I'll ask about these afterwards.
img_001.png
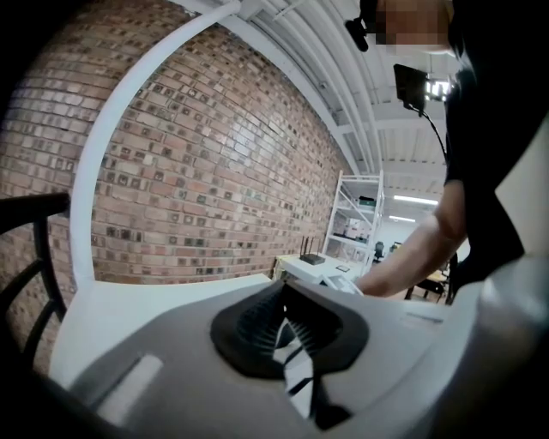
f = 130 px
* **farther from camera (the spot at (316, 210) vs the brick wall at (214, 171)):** spot at (316, 210)
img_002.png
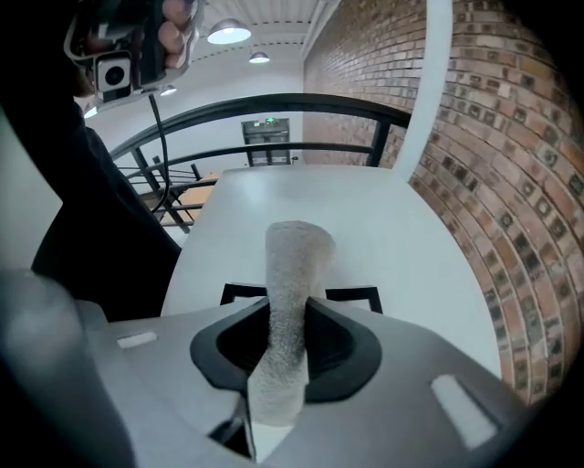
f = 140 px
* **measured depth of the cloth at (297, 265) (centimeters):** 11
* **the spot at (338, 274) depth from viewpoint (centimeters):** 18
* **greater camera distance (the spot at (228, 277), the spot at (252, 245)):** spot at (252, 245)
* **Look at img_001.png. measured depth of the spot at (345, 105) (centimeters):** 128
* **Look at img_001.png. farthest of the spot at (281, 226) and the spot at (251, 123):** spot at (281, 226)
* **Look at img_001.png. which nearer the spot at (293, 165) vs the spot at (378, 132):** spot at (293, 165)
